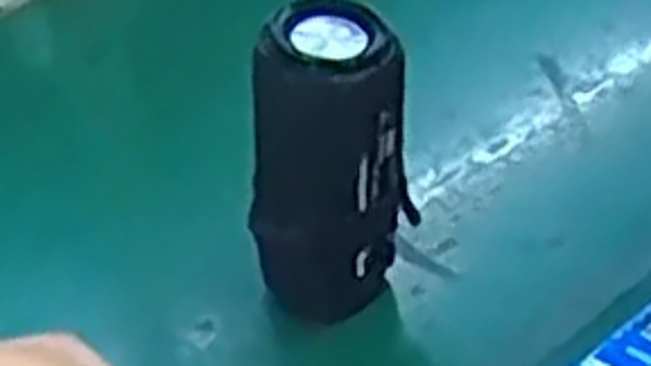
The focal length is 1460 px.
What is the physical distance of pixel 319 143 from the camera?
2.053 feet

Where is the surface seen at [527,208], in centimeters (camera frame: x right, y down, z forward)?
(10.1, 1.3, 73.6)

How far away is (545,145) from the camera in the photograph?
776 millimetres

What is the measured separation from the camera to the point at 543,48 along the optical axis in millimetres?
862

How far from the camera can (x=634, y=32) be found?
0.869 m

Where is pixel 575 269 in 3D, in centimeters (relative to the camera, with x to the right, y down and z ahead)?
(12.3, 4.3, 72.4)

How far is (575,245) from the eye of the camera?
2.406 ft

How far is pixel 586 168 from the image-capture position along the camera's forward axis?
0.760m

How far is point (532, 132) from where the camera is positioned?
78.5 centimetres

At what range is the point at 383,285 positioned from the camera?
0.702m

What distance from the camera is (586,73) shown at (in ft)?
2.740

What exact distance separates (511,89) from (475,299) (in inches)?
6.54

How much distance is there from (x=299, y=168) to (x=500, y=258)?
0.138 meters

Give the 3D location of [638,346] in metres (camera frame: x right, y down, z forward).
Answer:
(0.136, 0.071, 0.640)
